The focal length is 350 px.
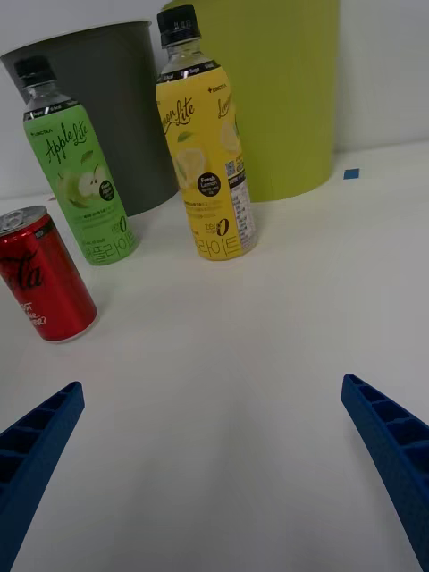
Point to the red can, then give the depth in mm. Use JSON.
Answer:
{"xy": [44, 275], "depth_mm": 264}

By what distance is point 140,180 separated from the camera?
1.662 ft

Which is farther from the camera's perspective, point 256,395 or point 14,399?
point 14,399

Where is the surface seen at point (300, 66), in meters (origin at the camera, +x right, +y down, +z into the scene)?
(0.092, -0.233, 0.366)

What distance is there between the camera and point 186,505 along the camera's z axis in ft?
0.548

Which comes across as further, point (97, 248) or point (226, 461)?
point (97, 248)

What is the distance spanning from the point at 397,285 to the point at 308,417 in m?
0.135

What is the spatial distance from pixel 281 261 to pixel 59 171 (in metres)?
0.235

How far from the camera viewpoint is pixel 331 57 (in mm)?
387

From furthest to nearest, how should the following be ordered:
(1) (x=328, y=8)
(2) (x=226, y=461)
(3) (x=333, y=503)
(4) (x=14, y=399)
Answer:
(1) (x=328, y=8) → (4) (x=14, y=399) → (2) (x=226, y=461) → (3) (x=333, y=503)

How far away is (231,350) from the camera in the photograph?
0.809 feet

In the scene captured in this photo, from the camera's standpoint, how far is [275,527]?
151mm

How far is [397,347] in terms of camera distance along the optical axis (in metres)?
0.217

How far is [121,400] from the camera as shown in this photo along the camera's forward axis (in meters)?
0.231

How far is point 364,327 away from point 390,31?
0.444 metres

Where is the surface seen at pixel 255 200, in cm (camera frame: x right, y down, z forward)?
(5.5, -11.4, 46.2)

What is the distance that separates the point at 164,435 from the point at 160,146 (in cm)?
42.7

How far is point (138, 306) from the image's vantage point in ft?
1.048
